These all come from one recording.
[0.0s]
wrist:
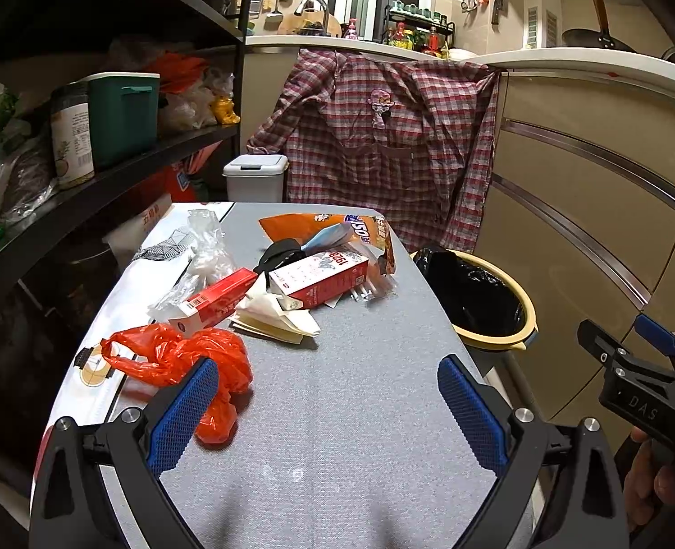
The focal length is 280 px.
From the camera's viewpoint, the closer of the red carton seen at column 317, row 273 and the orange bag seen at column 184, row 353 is the orange bag.
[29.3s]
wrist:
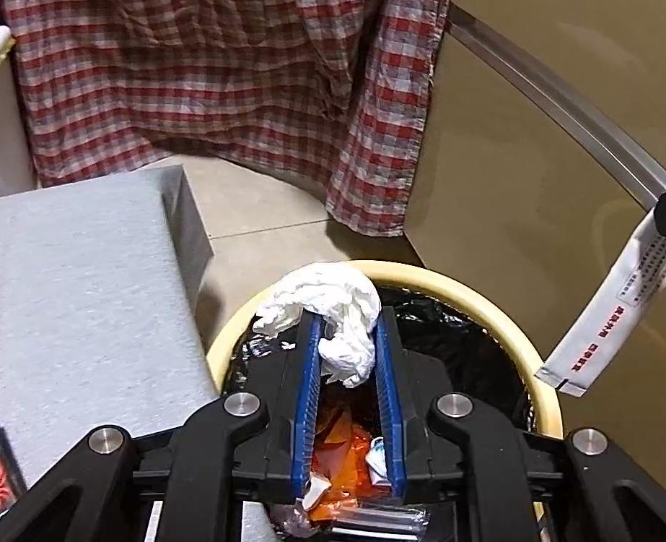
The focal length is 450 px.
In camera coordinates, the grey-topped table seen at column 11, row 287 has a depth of 28.5 centimetres.
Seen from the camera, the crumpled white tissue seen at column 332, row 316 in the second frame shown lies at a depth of 12.1 centimetres.
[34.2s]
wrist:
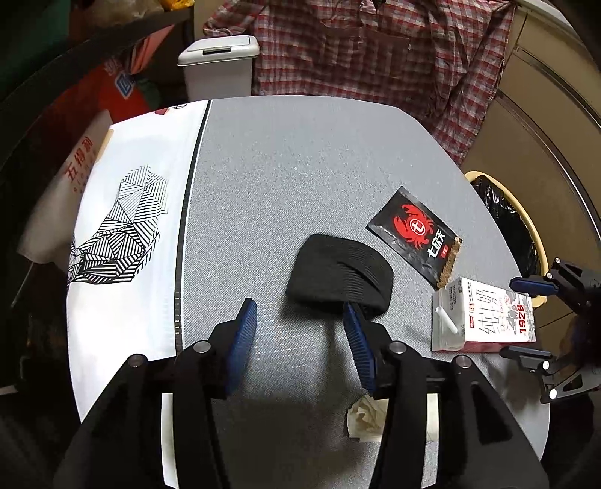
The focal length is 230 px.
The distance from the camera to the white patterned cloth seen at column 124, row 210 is 15.9 centimetres.
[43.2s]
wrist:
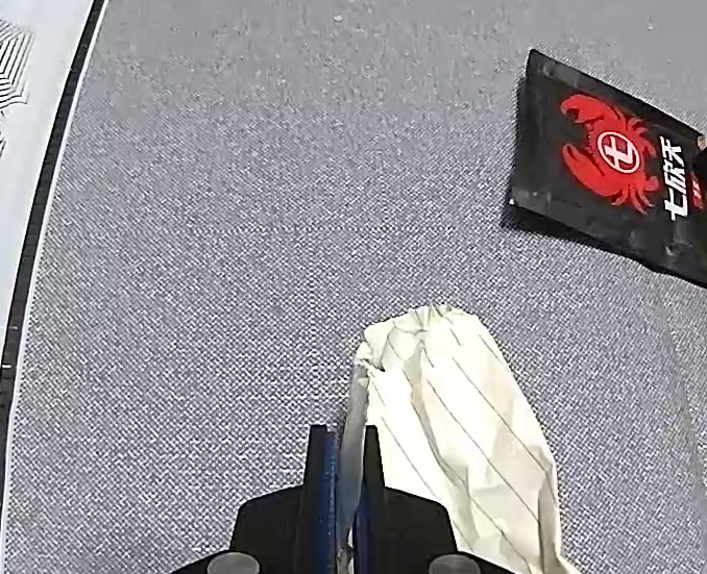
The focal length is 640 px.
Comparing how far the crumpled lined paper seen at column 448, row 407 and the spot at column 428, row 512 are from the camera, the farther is the crumpled lined paper seen at column 448, row 407.
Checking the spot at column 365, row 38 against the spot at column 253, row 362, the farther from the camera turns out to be the spot at column 365, row 38.
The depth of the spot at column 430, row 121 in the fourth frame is 21.5 centimetres.
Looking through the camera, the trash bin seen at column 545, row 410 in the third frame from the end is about 31.6 centimetres away.
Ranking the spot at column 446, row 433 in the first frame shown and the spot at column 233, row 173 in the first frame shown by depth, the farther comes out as the spot at column 233, row 173 in the first frame shown.
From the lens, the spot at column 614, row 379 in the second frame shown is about 35.0 centimetres away.
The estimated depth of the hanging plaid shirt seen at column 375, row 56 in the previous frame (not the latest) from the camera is 52.5 centimetres.
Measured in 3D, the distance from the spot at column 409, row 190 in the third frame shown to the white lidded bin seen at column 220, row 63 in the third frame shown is 47.8 centimetres.
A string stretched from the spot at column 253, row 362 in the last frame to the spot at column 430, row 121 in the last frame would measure 10.4 centimetres.
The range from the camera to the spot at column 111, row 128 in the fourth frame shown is 20.2 centimetres.
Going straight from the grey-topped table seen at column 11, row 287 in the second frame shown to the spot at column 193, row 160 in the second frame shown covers 63.8 centimetres.
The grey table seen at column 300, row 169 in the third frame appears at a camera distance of 21.3 centimetres.
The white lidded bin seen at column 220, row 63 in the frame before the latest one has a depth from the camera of 37.4 centimetres.
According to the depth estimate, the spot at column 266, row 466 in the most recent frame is 15.6 centimetres from the camera.
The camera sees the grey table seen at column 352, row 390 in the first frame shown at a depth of 24.5 centimetres.
